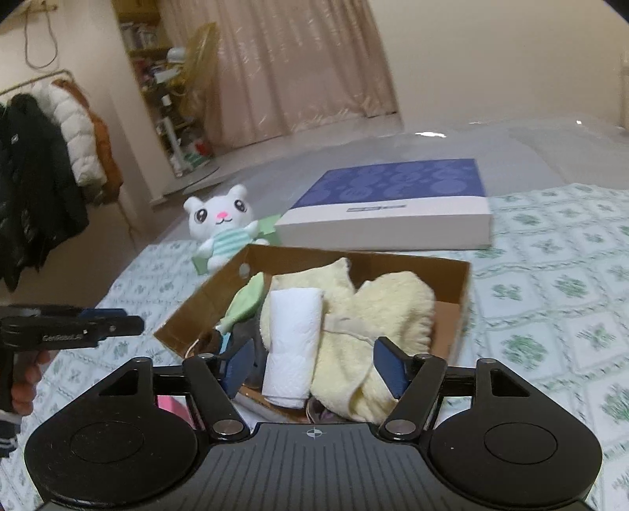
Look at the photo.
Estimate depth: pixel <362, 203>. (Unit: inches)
That's 18.8 inches.
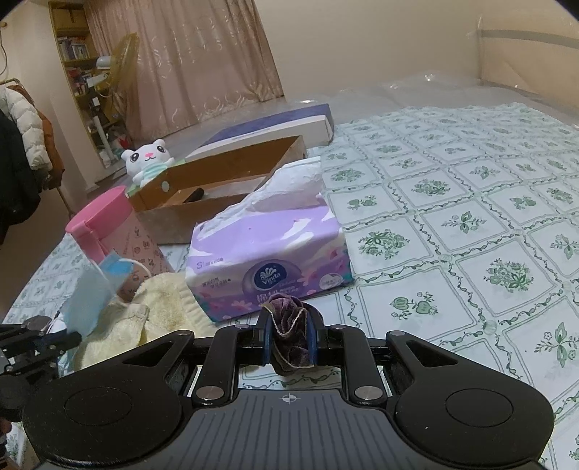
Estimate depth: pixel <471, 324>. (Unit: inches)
That's 6.5 inches.
